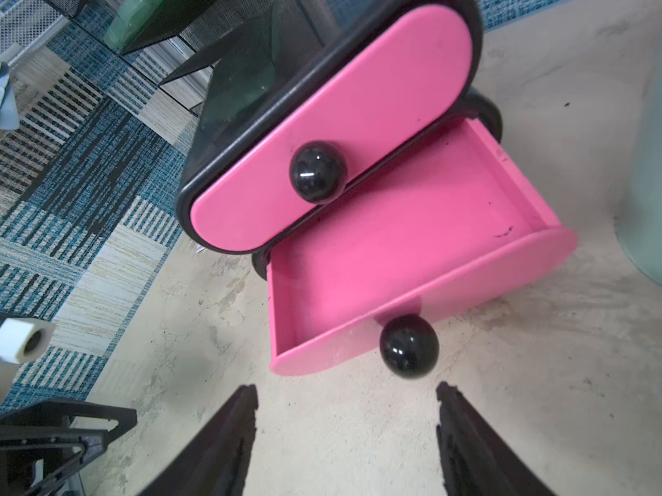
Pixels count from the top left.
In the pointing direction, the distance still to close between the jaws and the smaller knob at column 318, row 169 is 8 centimeters.
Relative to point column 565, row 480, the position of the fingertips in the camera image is higher.
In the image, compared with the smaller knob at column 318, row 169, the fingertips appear lower.
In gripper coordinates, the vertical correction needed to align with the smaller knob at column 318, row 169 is 6 centimeters up.
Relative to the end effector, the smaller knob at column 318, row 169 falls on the left.
